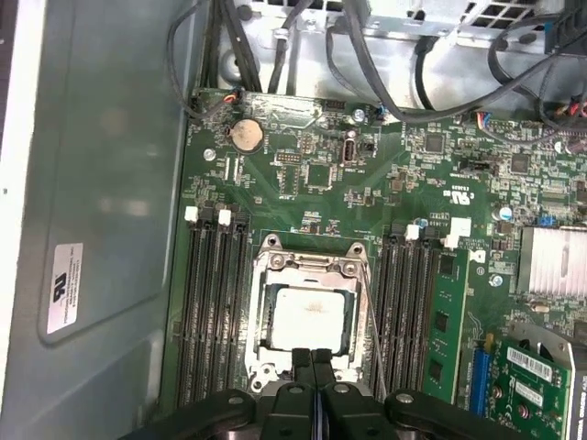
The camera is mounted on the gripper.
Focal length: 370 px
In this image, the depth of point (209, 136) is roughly 238 millimeters.
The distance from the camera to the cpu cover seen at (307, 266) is 231 millimeters.
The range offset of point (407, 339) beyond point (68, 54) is 120 millimeters.
